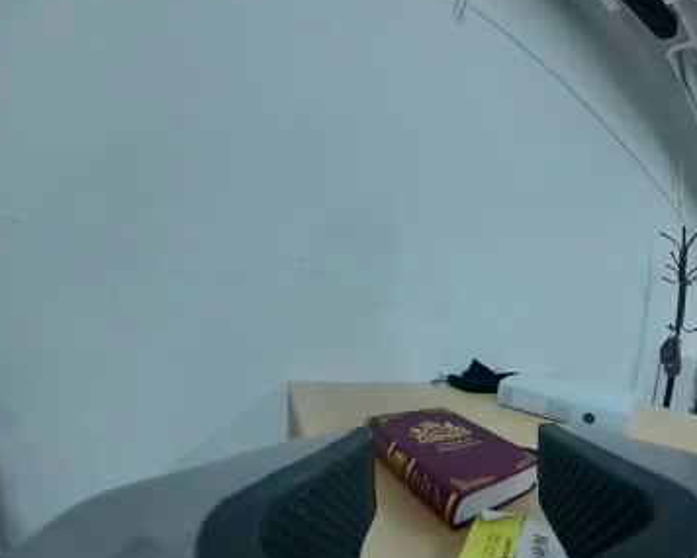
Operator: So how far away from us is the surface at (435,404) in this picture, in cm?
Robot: About 64.7 centimetres from the camera.
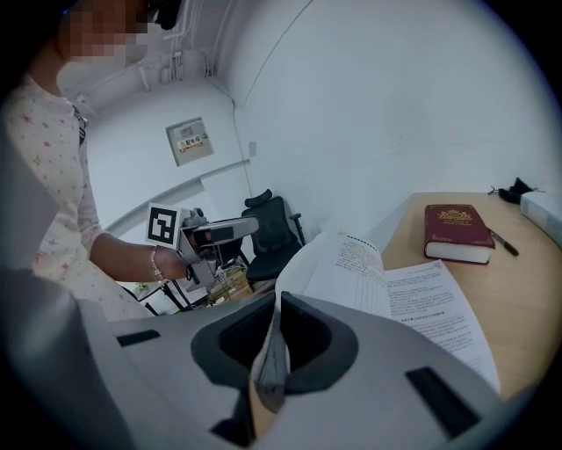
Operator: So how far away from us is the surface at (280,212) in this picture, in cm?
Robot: About 142.7 centimetres from the camera.
